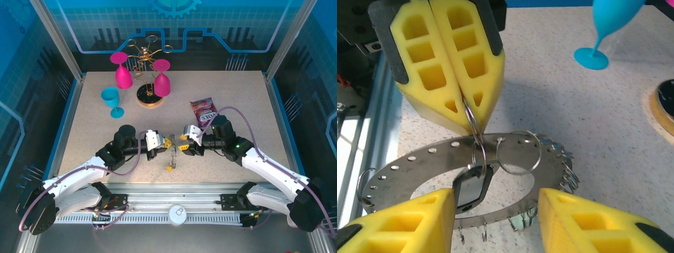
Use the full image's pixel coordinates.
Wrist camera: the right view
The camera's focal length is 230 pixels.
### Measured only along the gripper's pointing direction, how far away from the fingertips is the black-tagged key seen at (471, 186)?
2.9 centimeters

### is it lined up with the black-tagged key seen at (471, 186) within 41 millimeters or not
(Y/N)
Y

